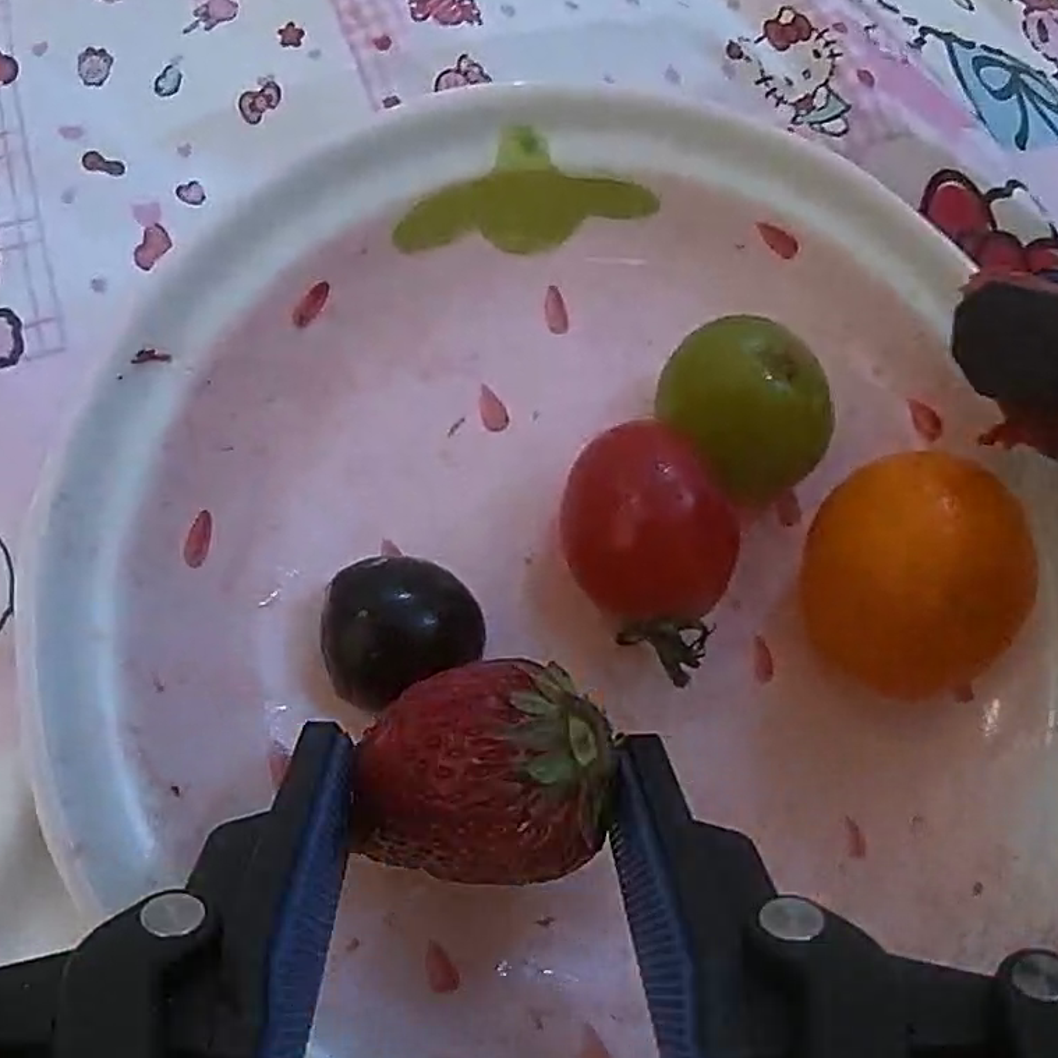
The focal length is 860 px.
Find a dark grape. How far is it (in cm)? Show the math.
Pixel: (400, 630)
Edges: (323, 660), (463, 585)
Size in the image = √((463 - 323)² + (660 - 585)²) = 159 px
Physical size ≈ 2.5 cm
Depth = focal length × physical size / size in the image = 860 × 2.5 / 159 = 13.5 cm
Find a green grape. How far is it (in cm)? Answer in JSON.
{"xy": [743, 407], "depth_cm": 13.8}
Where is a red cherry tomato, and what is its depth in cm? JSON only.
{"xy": [650, 520], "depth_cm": 13.1}
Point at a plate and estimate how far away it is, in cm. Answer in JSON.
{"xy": [84, 619], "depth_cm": 11.7}
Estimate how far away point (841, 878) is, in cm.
14.4
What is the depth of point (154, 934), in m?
0.071
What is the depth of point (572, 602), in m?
0.150
